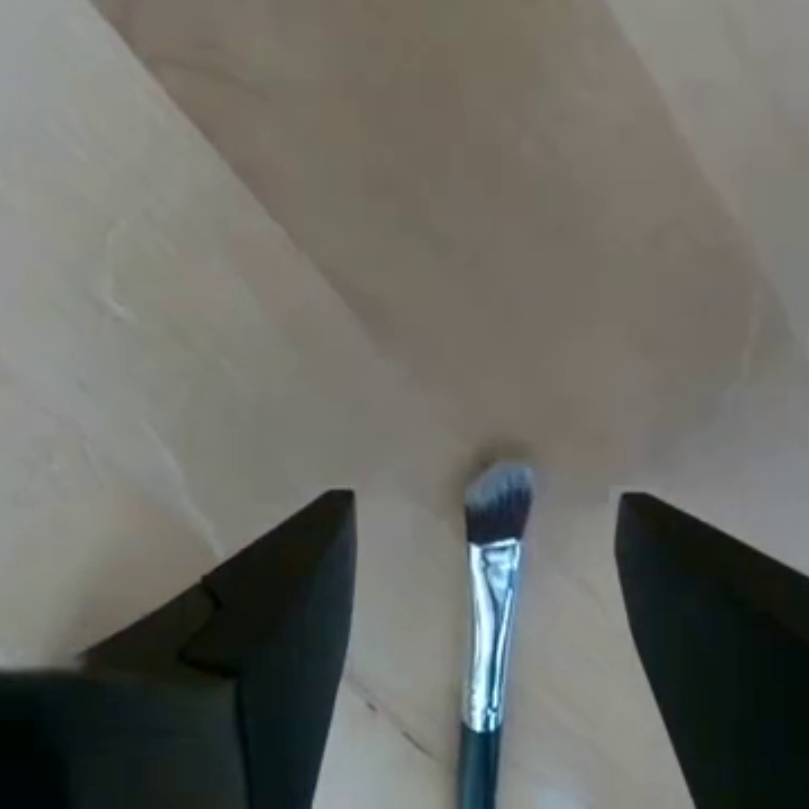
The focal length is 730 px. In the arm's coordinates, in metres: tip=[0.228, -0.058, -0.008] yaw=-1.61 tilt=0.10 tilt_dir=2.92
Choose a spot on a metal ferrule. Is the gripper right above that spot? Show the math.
Metal ferrule: at (491, 558)
Going straight down, the gripper lands at: (493, 496)
Offset right in the picture ~ 0.000 m
Offset up in the picture ~ -0.012 m
Picture right, in the arm's axes = (cos(yaw), sin(yaw)) = (cos(-1.61), sin(-1.61)) = (-0.039, -0.999)
Picture up, in the arm's axes = (-sin(yaw), cos(yaw)) = (0.999, -0.039)
Move = offset right * picture right + offset up * picture up = 0.000 * (-0.039, -0.999) + (-0.012) * (0.999, -0.039) = (-0.012, 0.000) m
New position = tip + move = (0.228, -0.058) + (-0.012, 0.000) = (0.216, -0.058) m
Distance to move = sqrt((-0.012)**2 + 0.000**2) = 0.012 m
Lined up (within 0.02 m)? 0.012 < 0.02, so yes
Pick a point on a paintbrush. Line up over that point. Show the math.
Paintbrush: at (502, 491)
Going straight down, the gripper lands at: (493, 496)
Offset right in the picture ~ 0.002 m
Offset up in the picture ~ 0.001 m
Picture right, in the arm's axes = (cos(yaw), sin(yaw)) = (cos(-1.61), sin(-1.61)) = (-0.039, -0.999)
Picture up, in the arm's axes = (-sin(yaw), cos(yaw)) = (0.999, -0.039)
Move = offset right * picture right + offset up * picture up = 0.002 * (-0.039, -0.999) + 0.001 * (0.999, -0.039) = (0.001, -0.002) m
New position = tip + move = (0.228, -0.058) + (0.001, -0.002) = (0.229, -0.060) m
Distance to move = sqrt(0.001**2 + (-0.002)**2) = 0.002 m
Lined up before moving (within 0.02 m)? 0.002 < 0.02, so yes
